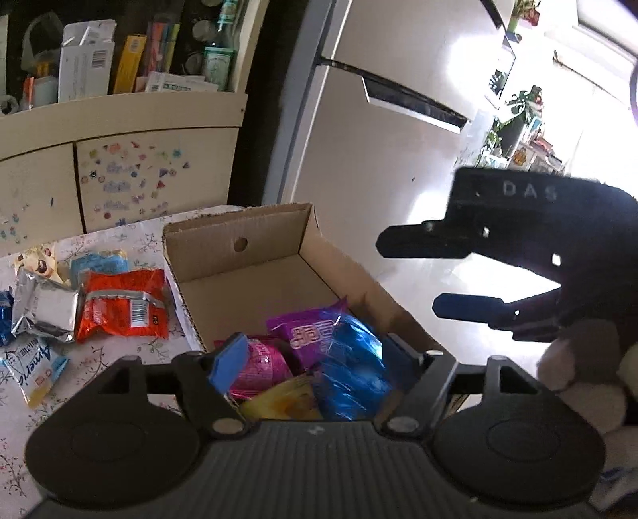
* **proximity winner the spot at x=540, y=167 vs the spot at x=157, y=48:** the spot at x=157, y=48
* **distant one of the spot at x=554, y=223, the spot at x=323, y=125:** the spot at x=323, y=125
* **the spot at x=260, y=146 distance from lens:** 53.7 cm
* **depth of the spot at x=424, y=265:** 111.9 cm
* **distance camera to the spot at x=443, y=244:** 12.7 cm
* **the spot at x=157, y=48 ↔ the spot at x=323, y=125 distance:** 30.1 cm
